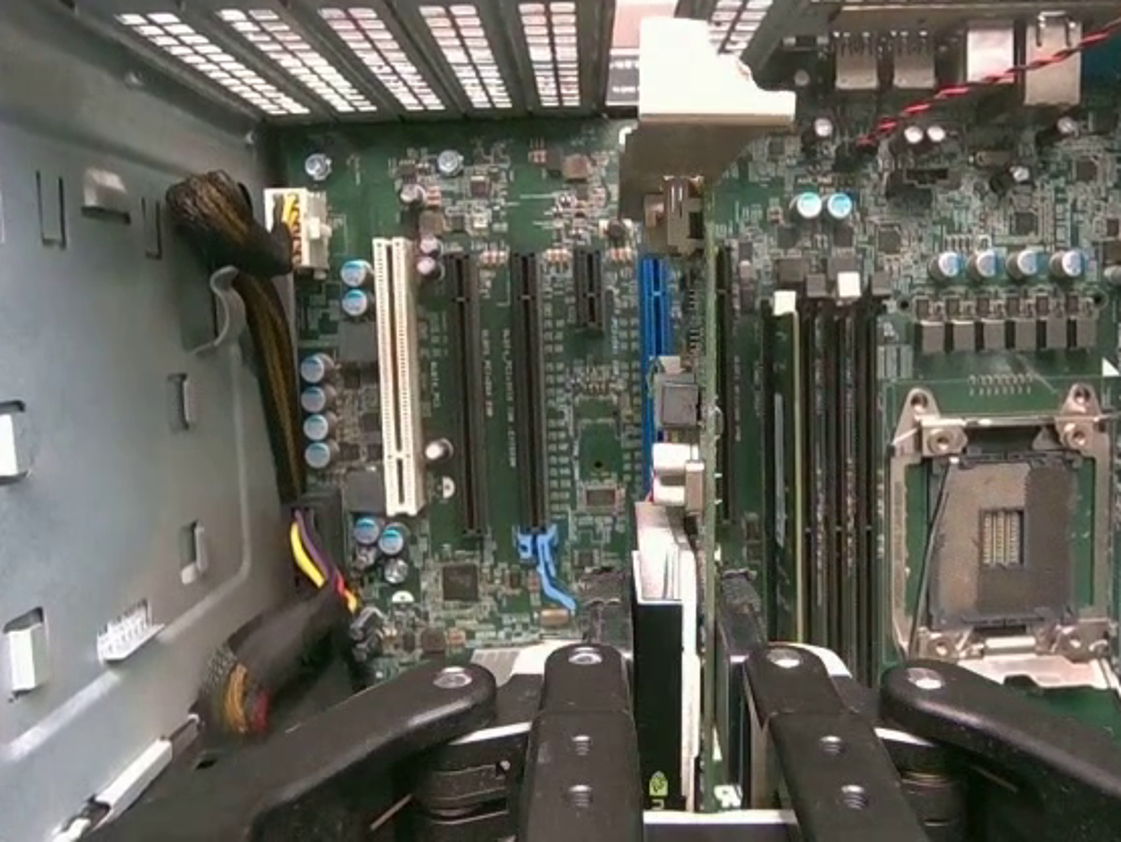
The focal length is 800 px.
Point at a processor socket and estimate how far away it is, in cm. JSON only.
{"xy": [1000, 529], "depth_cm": 26.7}
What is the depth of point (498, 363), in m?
0.26
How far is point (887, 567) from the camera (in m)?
0.27
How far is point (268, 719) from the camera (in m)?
0.20
